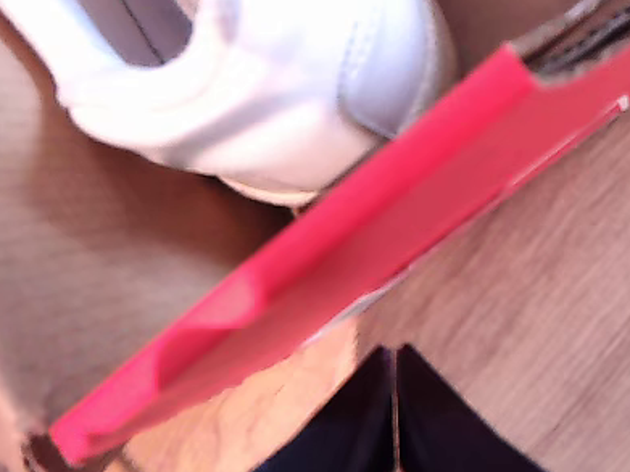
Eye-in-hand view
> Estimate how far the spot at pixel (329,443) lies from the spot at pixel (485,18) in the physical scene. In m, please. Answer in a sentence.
A straight line from the spot at pixel (485,18) to the spot at pixel (329,443) would be 0.133 m long.
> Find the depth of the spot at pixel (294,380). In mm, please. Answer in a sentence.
The spot at pixel (294,380) sits 220 mm from the camera.
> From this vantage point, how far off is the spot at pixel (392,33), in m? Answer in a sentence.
Looking through the camera, the spot at pixel (392,33) is about 0.137 m away.
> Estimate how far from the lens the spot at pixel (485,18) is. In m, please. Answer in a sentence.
The depth of the spot at pixel (485,18) is 0.188 m.
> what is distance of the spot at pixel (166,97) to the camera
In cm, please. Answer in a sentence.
The spot at pixel (166,97) has a depth from the camera of 13.2 cm.
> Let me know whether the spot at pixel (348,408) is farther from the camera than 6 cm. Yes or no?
yes
